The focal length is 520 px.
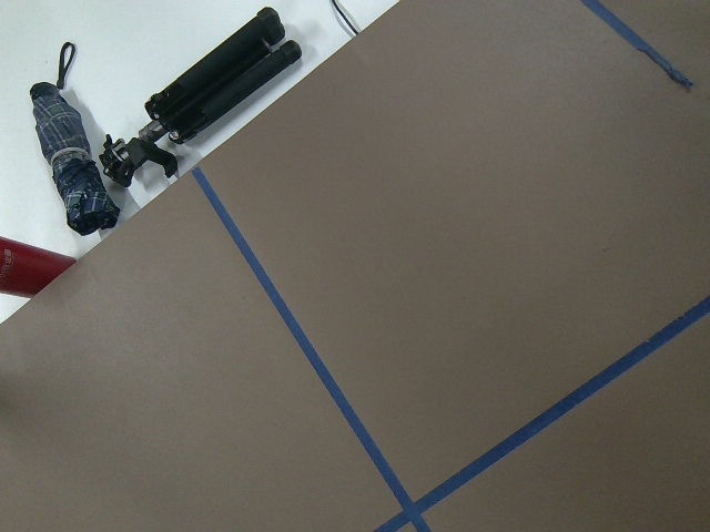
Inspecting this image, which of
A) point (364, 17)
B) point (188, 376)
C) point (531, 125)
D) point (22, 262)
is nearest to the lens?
point (531, 125)

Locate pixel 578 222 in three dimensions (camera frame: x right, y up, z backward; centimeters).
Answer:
(19.0, 4.0, -44.0)

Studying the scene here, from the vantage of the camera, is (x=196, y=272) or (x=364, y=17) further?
(x=364, y=17)

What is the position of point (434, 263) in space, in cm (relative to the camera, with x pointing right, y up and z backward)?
(7.1, 0.5, -46.6)

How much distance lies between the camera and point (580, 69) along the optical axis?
466 mm

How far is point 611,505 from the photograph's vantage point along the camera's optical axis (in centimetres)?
39.4

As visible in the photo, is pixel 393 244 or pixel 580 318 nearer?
pixel 580 318

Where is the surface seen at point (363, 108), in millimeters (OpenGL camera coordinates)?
(8, 161, -514)

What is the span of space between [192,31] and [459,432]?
619 mm

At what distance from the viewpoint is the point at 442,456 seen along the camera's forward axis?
433 millimetres

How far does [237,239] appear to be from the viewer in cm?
52.2

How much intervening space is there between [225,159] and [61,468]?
0.359 meters

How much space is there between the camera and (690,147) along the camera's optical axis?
429mm

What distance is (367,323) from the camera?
47.1 cm

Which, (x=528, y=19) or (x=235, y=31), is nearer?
(x=528, y=19)

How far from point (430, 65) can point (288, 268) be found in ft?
0.794

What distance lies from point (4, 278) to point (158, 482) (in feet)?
0.938

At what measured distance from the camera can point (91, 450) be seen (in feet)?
1.701

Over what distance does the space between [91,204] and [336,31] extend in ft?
1.234

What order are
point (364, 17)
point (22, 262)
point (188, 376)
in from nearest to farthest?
1. point (188, 376)
2. point (22, 262)
3. point (364, 17)

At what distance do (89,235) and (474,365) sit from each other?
53.5cm

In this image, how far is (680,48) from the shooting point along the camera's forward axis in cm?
44.7

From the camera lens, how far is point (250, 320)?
0.502 meters
